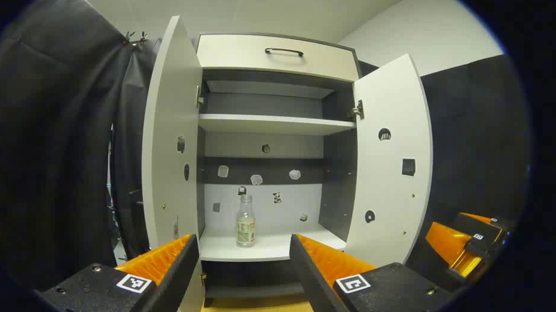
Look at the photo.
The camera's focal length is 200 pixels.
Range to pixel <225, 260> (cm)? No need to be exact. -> 44
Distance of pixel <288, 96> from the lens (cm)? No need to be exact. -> 75
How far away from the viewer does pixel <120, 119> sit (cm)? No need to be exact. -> 60
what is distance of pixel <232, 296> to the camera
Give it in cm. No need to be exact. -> 44
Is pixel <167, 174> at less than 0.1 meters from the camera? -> no
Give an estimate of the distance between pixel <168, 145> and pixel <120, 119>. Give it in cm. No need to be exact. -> 65
